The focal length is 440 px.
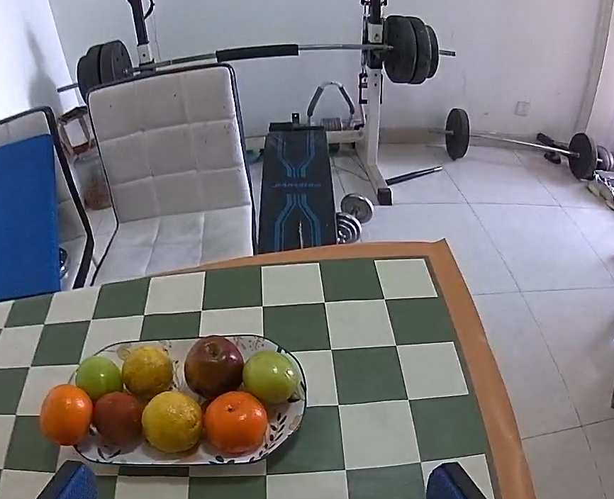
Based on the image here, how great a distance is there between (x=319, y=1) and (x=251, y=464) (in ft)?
6.681

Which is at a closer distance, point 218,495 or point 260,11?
point 218,495

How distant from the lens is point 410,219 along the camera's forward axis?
188.4 cm

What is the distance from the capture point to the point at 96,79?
1.530 meters

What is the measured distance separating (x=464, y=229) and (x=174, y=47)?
1584 millimetres

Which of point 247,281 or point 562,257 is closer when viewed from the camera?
point 247,281

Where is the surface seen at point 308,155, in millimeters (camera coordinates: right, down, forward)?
(13, -414, 1895)

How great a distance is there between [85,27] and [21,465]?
82.98 inches

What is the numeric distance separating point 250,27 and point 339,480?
2.032 m

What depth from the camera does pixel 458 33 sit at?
6.616 feet

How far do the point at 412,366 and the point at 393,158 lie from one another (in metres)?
1.951

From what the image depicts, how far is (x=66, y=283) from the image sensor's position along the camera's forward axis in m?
1.028

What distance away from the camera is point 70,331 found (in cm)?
52.4

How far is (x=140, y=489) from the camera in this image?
365 millimetres

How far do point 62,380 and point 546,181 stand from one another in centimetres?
249.7

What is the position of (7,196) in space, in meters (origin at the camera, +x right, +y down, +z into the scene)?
(-0.766, -0.180, 0.949)

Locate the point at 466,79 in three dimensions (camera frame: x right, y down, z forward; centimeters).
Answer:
(88.6, -97.7, 220.3)

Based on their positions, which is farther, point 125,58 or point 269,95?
point 269,95

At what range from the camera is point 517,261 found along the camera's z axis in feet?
5.557

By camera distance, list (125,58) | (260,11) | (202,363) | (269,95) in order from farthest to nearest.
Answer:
(269,95) → (260,11) → (125,58) → (202,363)

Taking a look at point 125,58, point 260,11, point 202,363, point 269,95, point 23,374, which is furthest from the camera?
point 269,95

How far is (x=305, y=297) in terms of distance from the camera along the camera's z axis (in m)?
0.561

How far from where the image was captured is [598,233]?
6.196 ft
